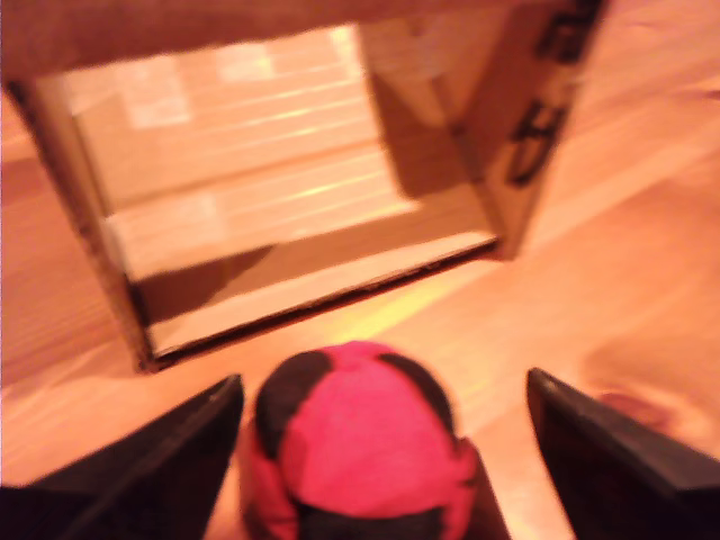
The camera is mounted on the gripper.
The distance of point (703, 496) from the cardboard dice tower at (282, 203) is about 147 millimeters.
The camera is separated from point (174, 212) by 171 millimeters.
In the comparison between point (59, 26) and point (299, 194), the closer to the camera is point (59, 26).
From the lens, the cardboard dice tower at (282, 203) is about 182 millimeters away.
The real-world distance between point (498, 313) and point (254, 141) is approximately 108 millimeters.
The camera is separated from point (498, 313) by 184 millimeters.
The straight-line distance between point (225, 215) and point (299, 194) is 27 millimeters.
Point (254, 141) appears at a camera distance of 183 millimeters.
